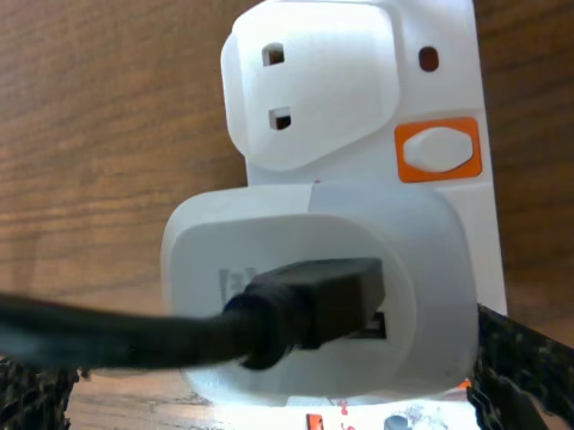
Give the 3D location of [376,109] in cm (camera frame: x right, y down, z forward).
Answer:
(2.3, -2.7, 10.3)

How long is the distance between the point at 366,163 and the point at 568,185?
63mm

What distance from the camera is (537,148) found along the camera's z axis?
0.122 metres

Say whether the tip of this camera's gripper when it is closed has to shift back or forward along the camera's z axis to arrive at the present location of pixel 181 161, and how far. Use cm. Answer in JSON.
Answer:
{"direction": "forward", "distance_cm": 5.8}

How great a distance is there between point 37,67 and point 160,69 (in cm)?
6.8

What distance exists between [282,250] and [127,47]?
0.129m

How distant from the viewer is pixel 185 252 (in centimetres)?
8.8

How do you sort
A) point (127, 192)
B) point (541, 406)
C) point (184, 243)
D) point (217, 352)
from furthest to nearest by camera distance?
point (127, 192)
point (184, 243)
point (541, 406)
point (217, 352)

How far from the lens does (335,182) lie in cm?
10.8

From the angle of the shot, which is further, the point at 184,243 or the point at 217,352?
the point at 184,243

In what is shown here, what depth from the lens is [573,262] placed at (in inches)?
4.75

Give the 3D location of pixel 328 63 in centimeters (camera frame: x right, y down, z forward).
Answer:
(1.1, -4.1, 10.6)

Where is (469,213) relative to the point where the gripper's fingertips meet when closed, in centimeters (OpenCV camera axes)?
(5.7, -3.5, 1.1)

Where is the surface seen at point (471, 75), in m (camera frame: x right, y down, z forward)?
(0.047, -0.036, 0.104)

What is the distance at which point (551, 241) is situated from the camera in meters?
0.122

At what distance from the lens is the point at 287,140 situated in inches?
4.30

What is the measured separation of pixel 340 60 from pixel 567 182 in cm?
7.6

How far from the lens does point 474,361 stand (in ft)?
0.254

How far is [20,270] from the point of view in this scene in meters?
0.176

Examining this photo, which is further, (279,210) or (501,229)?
(501,229)

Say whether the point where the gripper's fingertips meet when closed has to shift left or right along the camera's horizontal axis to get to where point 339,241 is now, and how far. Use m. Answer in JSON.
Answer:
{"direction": "right", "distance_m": 0.019}

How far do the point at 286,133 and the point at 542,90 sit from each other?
7.7 cm

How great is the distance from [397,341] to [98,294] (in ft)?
0.455

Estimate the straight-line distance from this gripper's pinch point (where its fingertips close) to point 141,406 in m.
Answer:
0.098

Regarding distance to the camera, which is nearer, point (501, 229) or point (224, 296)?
point (224, 296)

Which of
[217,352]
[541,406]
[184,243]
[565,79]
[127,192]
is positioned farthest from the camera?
[127,192]

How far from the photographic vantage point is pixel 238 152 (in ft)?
0.482
